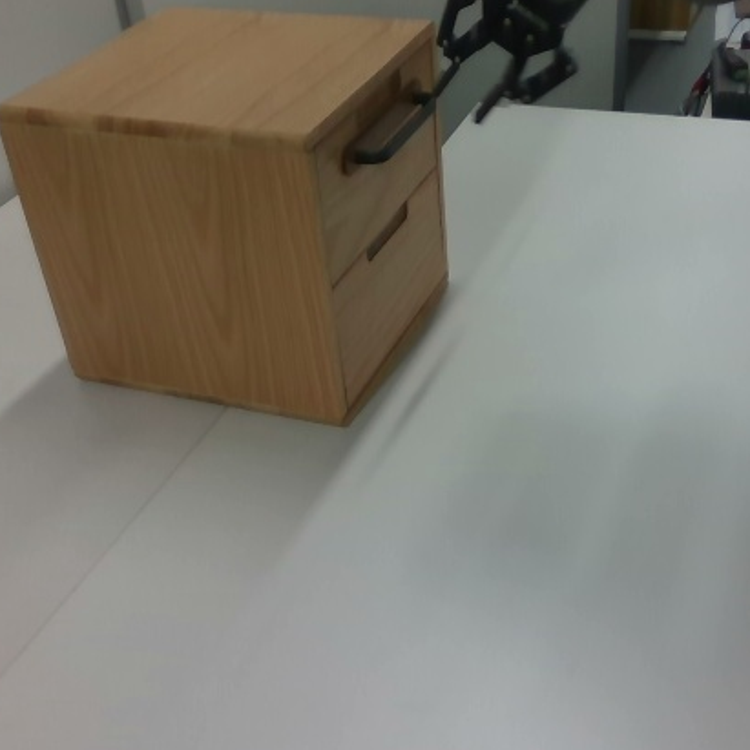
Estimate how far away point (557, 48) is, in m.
1.015
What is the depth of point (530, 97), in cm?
104.1
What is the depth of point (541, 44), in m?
1.007
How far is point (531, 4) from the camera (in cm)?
95.7
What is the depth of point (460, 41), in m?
1.030
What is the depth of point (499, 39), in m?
1.007
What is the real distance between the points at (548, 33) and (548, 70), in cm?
4.1
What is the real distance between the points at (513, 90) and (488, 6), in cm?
8.4
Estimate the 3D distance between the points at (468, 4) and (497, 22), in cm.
3.1
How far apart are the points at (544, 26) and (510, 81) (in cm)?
6.0
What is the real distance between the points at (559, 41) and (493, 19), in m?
0.063
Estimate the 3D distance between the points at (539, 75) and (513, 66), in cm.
4.0
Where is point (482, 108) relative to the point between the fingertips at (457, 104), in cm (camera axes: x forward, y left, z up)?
-0.1, -2.4, -0.4
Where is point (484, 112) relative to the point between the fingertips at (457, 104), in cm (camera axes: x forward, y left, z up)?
-0.9, -2.6, -0.9
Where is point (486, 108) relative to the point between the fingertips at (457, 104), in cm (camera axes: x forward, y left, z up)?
-0.9, -2.7, -0.6
